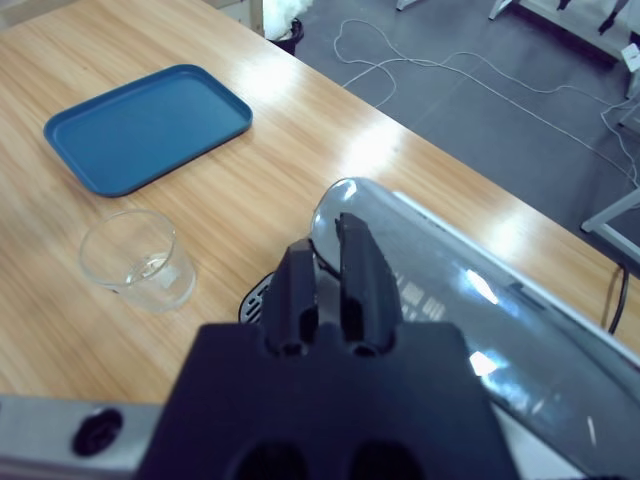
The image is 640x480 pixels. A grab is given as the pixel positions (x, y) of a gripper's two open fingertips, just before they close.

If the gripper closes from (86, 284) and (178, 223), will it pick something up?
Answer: Yes

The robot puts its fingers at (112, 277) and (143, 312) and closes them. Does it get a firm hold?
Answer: No

